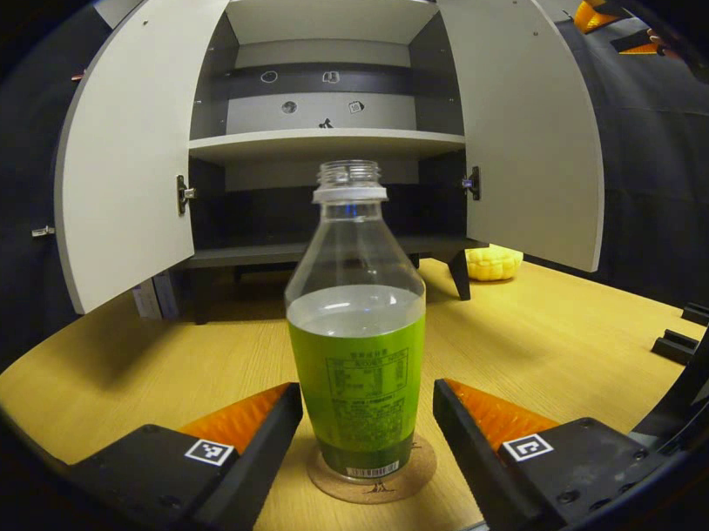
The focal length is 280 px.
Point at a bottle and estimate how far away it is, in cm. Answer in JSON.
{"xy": [355, 347], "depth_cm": 10.0}
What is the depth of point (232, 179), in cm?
56.8
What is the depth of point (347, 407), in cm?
10.7
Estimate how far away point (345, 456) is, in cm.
11.6
